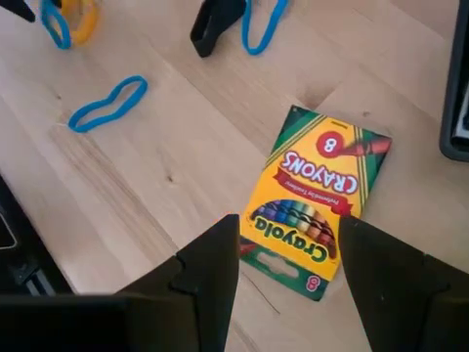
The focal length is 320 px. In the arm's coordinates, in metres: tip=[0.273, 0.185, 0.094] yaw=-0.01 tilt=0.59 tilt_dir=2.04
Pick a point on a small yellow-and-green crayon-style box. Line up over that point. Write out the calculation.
Small yellow-and-green crayon-style box: pixel (324, 161)
Spot straight below the gripper: (325, 226)
Error right in the image ≈ 0.001 m
Error up in the image ≈ 0.041 m
Image right, in the arm's axes = (cos(yaw), sin(yaw)) = (cos(-0.01), sin(-0.01)) = (1.000, -0.010)
Image up, in the arm's axes = (-sin(yaw), cos(yaw)) = (0.010, 1.000)
Move = error right * image right + error up * image up = 0.001 * (1.000, -0.010) + 0.041 * (0.010, 1.000) = (0.001, 0.041) m
Goal = tip + move = (0.273, 0.185) + (0.001, 0.041) = (0.274, 0.226) m
Length of the move = sqrt(0.001^2 + 0.041^2) = 0.041 m
Lined up before moving (within 0.02 m)? 0.041 >= 0.02, so no
